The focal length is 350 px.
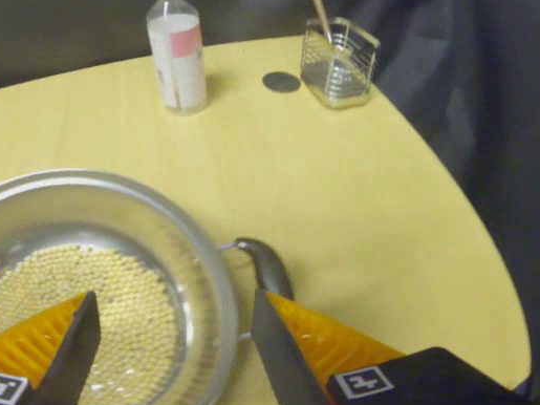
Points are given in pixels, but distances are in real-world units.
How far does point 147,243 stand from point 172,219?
0.05 meters

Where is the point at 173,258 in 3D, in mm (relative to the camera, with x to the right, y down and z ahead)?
(-71, 50, 246)

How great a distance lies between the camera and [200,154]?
14.14 inches

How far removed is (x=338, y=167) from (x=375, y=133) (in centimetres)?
8.6

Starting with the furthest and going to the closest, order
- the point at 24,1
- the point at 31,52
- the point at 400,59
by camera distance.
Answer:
the point at 400,59
the point at 31,52
the point at 24,1

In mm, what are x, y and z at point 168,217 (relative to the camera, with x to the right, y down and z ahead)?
(-71, 13, 230)

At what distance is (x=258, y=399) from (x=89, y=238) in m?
0.21

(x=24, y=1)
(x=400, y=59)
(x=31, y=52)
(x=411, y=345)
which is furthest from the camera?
(x=400, y=59)

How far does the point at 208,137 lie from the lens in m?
0.38

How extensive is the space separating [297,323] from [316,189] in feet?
0.77

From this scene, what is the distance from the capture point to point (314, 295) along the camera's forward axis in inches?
11.11

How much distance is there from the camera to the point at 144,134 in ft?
1.21

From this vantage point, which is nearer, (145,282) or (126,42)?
(145,282)

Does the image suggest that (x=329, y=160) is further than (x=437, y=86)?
No

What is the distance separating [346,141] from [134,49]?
0.36 meters

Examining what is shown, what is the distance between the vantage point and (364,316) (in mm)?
274

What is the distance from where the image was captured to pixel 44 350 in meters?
0.08

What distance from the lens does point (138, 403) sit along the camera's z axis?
0.658 feet

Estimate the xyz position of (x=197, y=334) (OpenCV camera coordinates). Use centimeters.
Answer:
(-4.6, 11.0, 22.5)

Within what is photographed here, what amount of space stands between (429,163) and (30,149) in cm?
50.0

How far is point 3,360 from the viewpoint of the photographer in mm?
69

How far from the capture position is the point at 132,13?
39.1cm

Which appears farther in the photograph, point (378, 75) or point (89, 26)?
point (378, 75)
